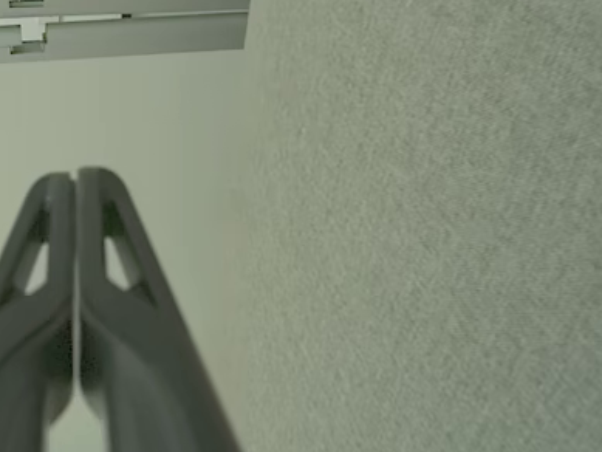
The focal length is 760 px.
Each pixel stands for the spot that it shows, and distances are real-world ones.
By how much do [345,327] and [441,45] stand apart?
0.404 feet

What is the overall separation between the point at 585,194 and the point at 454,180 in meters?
0.05

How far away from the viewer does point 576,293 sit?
0.21 m

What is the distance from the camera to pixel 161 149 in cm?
85.7

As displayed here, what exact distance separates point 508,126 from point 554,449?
3.13 inches

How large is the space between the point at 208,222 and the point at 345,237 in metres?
0.63

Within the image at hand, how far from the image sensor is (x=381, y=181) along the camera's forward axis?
0.28 metres

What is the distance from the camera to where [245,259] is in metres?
0.45

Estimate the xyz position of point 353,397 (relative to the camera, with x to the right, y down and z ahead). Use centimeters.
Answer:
(1.8, 6.4, 31.9)

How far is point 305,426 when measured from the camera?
370mm

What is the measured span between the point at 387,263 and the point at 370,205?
2.2 cm

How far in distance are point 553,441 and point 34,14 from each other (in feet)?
2.08

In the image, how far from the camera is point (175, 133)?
849 millimetres

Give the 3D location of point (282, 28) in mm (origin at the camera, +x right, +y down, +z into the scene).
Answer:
(-7, -92, 369)

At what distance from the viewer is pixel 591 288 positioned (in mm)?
201

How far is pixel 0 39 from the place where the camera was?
71.0 centimetres

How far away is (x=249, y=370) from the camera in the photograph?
44.8 cm

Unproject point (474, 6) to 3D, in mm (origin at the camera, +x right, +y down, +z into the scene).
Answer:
(46, -60, 228)
